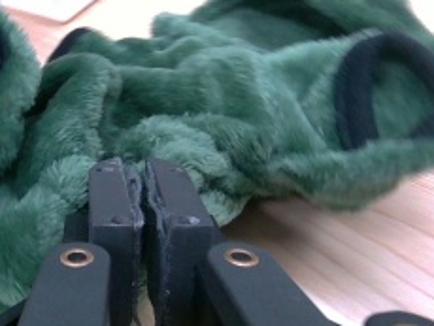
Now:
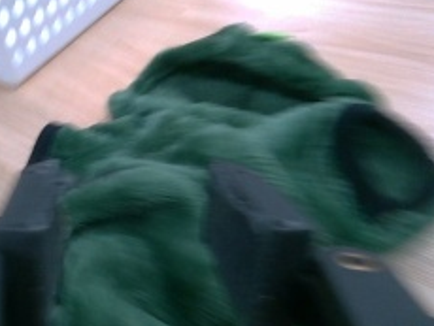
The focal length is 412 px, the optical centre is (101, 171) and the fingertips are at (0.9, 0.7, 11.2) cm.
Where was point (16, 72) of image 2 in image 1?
[66, 10]
